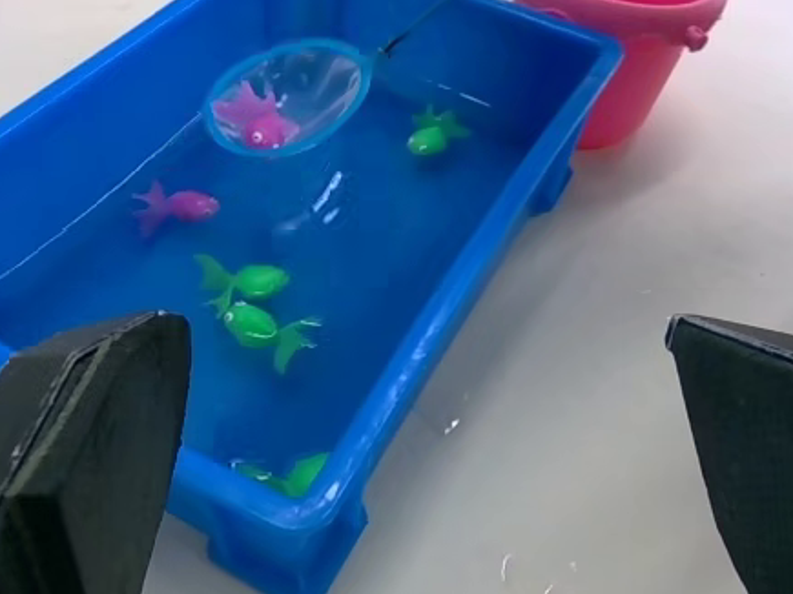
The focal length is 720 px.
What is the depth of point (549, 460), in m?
0.296
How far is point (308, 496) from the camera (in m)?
0.203
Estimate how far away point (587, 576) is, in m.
0.267
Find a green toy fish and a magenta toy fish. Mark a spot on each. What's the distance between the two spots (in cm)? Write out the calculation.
Green toy fish: pixel (438, 130), depth ~ 37.8 cm
Magenta toy fish: pixel (192, 206), depth ~ 32.5 cm
Gap in the image plane ~ 12.7 cm
Depth gap = 37.8 - 32.5 = 5.3 cm
Straight-line distance = sqrt(gap in the image plane**2 + depth gap**2) = sqrt(12.7**2 + 5.3**2) = 13.8 cm
